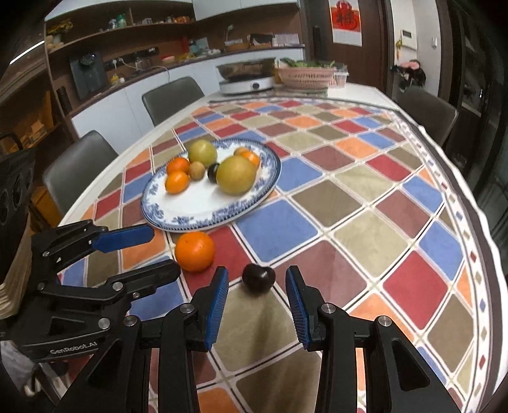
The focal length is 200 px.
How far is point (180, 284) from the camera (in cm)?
17.7
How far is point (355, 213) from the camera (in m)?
0.209
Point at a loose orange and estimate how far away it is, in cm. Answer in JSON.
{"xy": [194, 252], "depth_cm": 16.6}
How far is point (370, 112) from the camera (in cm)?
44.8
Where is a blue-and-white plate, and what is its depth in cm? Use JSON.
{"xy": [178, 219], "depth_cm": 22.5}
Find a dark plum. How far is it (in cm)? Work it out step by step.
Pixel: (259, 277)
Endpoints: (241, 276), (273, 283)
Span in pixels = sqrt((273 - 241)^2 + (283 - 276)^2) = 33 px
Physical span ≈ 2.7 cm
Distance = focal length * physical span / span in pixels = 200 * 2.7 / 33 = 16.4 cm
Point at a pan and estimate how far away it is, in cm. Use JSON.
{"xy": [247, 74], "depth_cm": 61.7}
